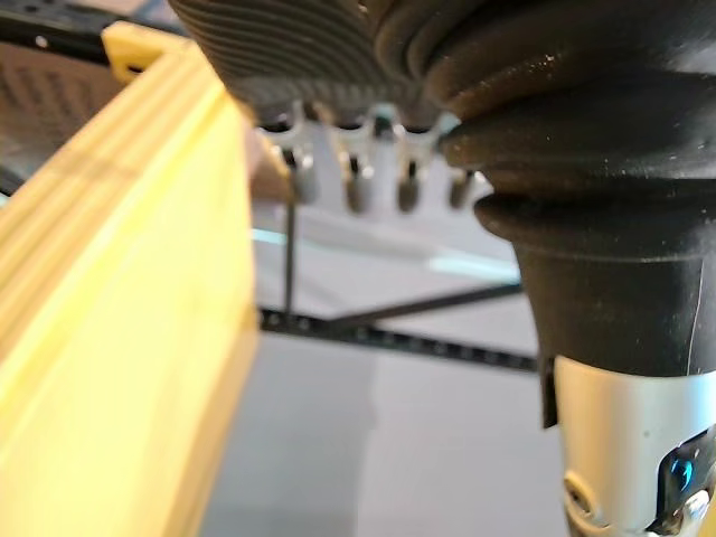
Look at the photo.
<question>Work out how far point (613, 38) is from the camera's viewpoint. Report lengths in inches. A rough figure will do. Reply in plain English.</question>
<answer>Approximately 2 in.</answer>
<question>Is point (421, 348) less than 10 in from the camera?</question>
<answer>No</answer>
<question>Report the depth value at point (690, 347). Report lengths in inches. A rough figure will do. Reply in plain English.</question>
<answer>About 3 in.</answer>
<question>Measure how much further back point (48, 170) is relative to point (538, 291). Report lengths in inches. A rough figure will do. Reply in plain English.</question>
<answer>Estimated 3 in.</answer>
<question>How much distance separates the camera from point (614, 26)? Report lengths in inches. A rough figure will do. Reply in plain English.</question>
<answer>2 in.</answer>
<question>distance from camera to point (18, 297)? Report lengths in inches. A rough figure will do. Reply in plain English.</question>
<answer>About 5 in from the camera.</answer>
